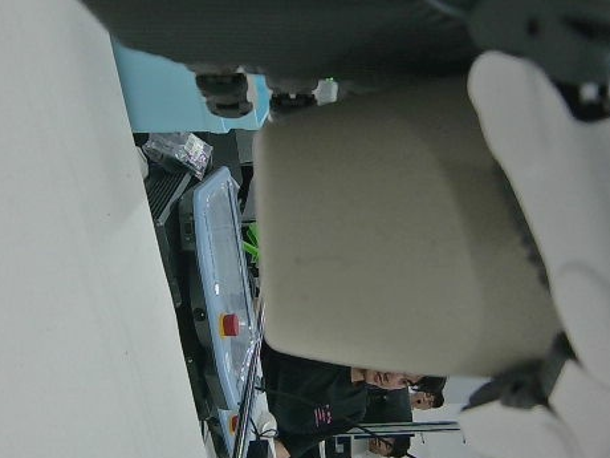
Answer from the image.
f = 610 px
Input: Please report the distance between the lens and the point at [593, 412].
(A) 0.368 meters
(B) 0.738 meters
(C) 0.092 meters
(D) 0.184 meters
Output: C
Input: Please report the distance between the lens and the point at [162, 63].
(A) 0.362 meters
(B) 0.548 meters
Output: B
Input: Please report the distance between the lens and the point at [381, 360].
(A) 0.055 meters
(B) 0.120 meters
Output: B
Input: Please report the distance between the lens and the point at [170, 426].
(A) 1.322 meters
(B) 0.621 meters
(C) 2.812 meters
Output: B
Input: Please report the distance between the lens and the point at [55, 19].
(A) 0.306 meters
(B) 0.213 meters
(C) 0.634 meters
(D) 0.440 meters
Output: D
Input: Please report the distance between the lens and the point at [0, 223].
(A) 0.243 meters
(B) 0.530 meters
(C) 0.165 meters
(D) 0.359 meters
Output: D
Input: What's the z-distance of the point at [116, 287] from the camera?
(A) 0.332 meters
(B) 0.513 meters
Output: B
